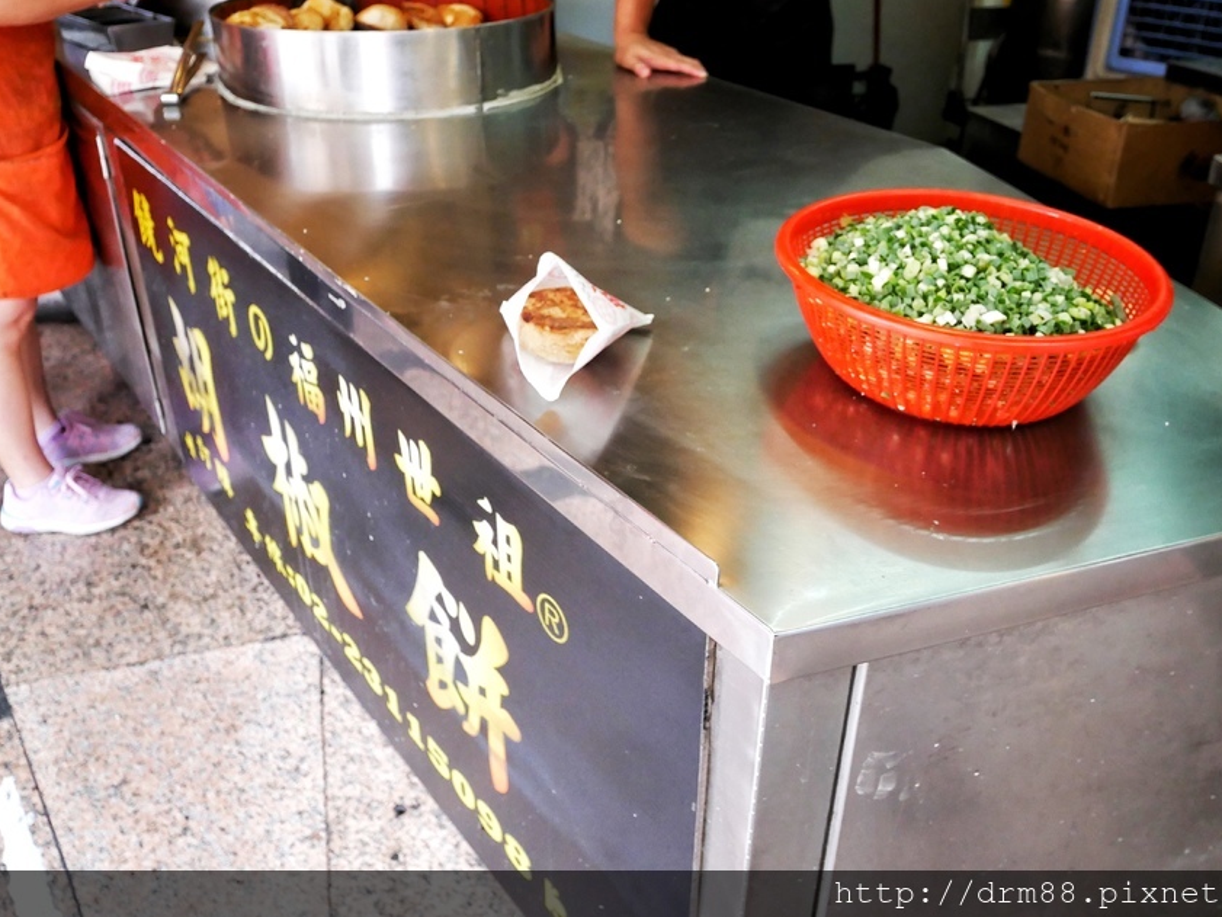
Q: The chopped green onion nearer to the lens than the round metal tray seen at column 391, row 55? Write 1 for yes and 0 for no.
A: 1
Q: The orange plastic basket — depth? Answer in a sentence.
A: Measured from the camera, the orange plastic basket is 1.26 meters away.
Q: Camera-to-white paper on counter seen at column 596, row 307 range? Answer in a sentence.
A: The distance between the lens and the white paper on counter seen at column 596, row 307 is 1.43 meters.
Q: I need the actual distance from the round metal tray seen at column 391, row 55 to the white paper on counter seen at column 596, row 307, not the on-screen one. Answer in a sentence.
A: A string stretched from the round metal tray seen at column 391, row 55 to the white paper on counter seen at column 596, row 307 would measure 0.78 meters.
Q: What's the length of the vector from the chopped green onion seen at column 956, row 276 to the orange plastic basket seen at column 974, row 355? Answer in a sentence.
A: The direct distance between the chopped green onion seen at column 956, row 276 and the orange plastic basket seen at column 974, row 355 works out to 0.11 meters.
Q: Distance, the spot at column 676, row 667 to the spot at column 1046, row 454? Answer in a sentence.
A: The actual distance between the spot at column 676, row 667 and the spot at column 1046, row 454 is close to 0.37 meters.
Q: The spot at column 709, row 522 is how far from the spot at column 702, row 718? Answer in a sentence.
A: The spot at column 702, row 718 and the spot at column 709, row 522 sit about 0.17 meters from each other.
